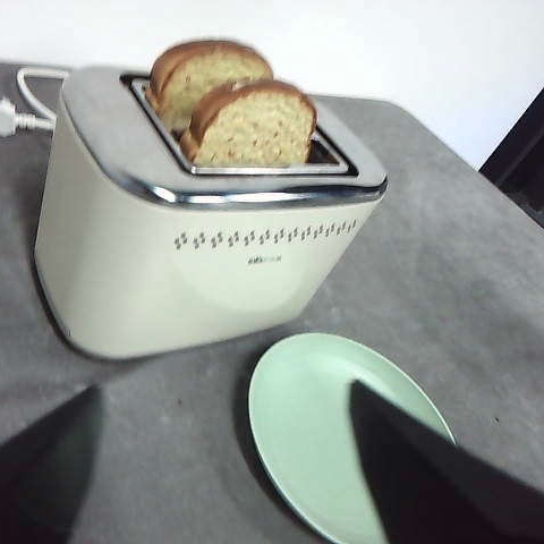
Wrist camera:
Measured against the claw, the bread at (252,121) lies right.
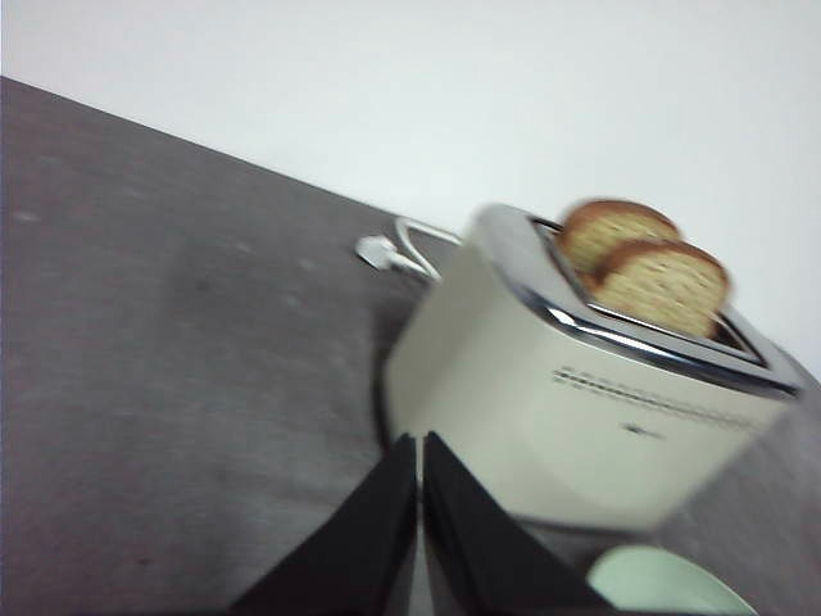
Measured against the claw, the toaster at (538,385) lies right.
